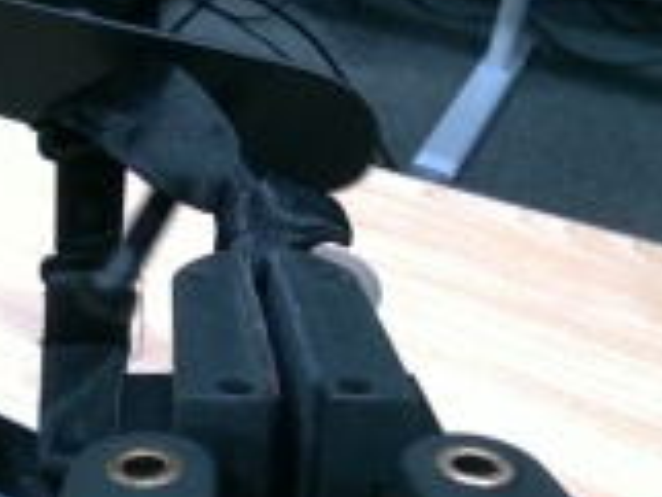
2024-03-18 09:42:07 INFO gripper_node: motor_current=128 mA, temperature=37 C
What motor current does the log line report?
The log line reports a motor current of 128 mA.

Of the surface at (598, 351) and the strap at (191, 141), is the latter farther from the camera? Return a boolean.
false

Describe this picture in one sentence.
A black gripper holds a piece of dark fabric-like material above a light wooden table, with a dark floor and cables in the background.

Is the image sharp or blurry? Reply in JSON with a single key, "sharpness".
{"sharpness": "blurry"}

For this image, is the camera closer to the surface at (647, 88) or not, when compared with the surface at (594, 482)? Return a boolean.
false

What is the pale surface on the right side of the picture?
A light wooden tabletop

